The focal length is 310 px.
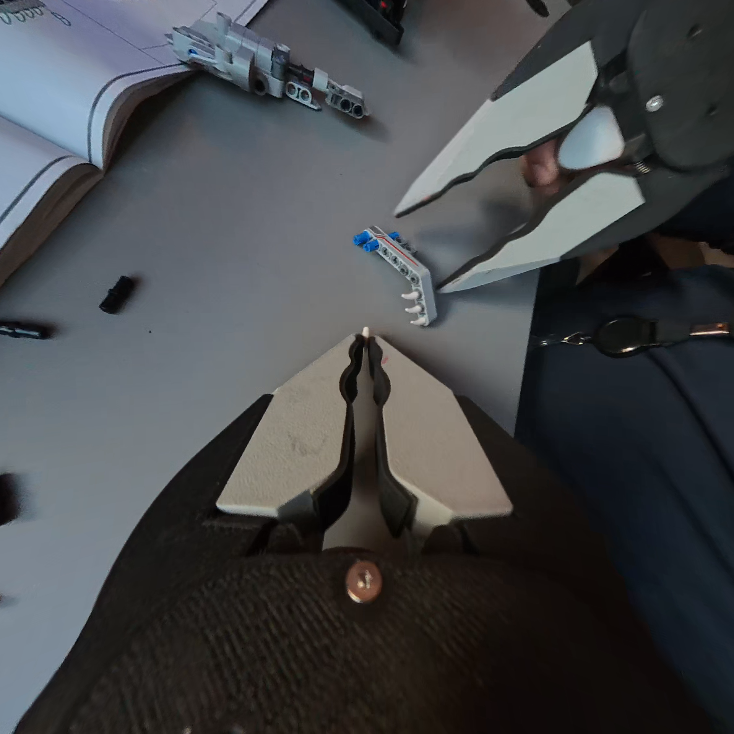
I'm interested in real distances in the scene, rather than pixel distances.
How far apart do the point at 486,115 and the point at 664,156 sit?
8.0 cm

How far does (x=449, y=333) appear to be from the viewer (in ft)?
0.607

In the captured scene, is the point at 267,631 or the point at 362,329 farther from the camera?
the point at 362,329

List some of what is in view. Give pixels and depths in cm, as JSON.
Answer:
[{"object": "grey angled beam", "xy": [401, 270], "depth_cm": 16.8}, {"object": "open instruction book", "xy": [59, 91], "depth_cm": 12.2}, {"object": "larger grey built assembly", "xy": [262, 67], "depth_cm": 17.2}]

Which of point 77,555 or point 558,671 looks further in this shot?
point 77,555

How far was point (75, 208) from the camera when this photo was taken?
0.425 feet

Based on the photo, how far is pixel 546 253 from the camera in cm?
16.1

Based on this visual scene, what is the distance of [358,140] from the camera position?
0.199 metres

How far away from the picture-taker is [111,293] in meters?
0.122

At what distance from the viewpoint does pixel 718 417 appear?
0.174m

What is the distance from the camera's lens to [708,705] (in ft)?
0.591

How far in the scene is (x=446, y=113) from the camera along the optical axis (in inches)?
9.43

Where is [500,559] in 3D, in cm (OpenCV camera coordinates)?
(2.4, 3.5, 5.6)

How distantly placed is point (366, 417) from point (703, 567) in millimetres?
200

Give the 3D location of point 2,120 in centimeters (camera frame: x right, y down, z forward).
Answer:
(-14.3, -9.6, 12.0)

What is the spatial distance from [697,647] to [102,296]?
35.1cm

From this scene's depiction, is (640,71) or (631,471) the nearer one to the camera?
(640,71)

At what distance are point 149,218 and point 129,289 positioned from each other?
0.037 metres
